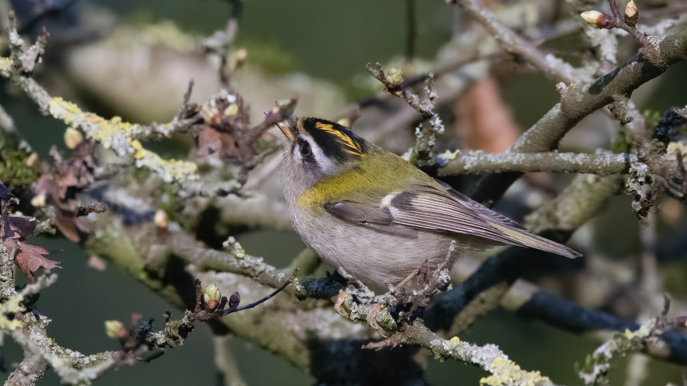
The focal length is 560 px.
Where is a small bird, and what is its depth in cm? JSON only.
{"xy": [382, 208], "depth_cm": 15.3}
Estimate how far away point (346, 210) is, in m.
0.15
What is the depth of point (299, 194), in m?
0.16
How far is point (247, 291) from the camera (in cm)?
17.3
